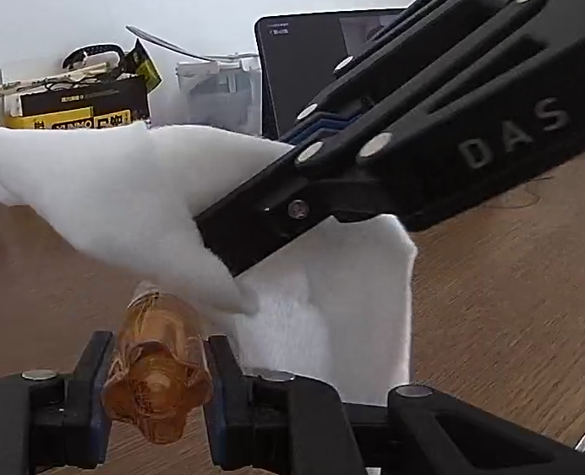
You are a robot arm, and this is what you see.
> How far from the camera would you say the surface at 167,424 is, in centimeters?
12 cm.
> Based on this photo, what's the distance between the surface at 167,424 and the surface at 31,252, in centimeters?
44 cm.
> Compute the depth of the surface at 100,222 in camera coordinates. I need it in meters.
0.15 m.
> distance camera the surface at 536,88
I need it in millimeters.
99 mm.
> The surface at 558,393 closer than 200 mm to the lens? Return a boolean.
False
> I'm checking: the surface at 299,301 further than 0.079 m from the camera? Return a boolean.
True
